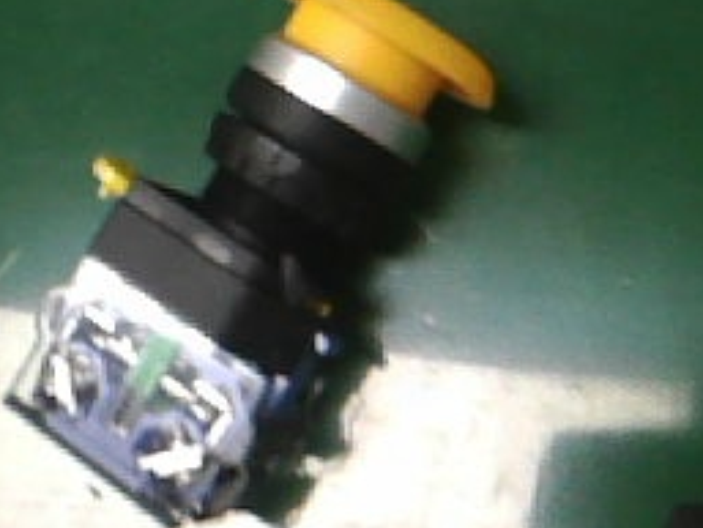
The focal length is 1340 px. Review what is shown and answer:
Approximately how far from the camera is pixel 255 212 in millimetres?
188

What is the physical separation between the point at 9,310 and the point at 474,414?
81 millimetres

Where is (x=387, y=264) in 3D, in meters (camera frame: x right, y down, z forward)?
(0.006, 0.000, 0.213)

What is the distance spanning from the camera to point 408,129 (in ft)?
0.63

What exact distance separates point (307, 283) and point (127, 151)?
5.0 centimetres

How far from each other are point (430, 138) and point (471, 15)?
0.068ft

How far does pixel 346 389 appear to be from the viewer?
0.693 ft

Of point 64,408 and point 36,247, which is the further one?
point 36,247

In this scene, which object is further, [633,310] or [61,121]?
[61,121]

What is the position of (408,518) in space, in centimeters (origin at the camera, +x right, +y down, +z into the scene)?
(0.9, 3.9, 20.6)

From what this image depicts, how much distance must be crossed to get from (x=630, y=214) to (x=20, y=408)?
9.5 cm

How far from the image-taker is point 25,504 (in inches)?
8.71

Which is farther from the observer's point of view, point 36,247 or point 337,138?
point 36,247

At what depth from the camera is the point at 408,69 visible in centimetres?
18.9

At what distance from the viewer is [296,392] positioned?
0.20 meters

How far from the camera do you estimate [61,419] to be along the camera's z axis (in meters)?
0.19

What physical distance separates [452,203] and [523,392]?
0.03 m

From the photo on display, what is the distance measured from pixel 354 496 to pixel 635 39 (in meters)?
0.08

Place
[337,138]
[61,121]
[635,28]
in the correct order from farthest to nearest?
[61,121] → [635,28] → [337,138]

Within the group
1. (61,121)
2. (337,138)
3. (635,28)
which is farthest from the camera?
(61,121)

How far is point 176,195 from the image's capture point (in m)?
0.20

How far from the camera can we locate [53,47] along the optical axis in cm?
23.2

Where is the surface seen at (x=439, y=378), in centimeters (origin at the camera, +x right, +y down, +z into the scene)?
(1.3, 1.8, 20.8)
